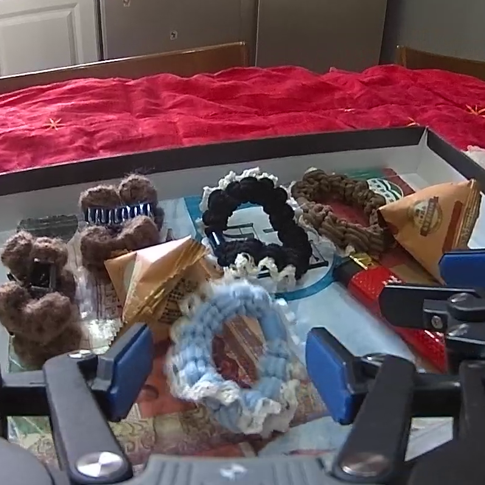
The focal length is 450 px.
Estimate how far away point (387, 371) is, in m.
0.093
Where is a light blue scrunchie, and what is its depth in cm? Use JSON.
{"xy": [264, 408], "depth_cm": 15.4}
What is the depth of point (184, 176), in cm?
28.1
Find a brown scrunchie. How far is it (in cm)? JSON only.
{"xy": [318, 185], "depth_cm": 27.9}
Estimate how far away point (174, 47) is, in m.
1.241
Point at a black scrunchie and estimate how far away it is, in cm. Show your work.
Pixel: (254, 191)
Endpoints: (203, 215), (307, 232)
Apparent size = √((307 − 203)² + (232 − 215)²) = 105 px
Actual size ≈ 5.7 cm
Depth = focal length × actual size ÷ apparent size = 450 × 5.7 ÷ 105 = 24.4 cm
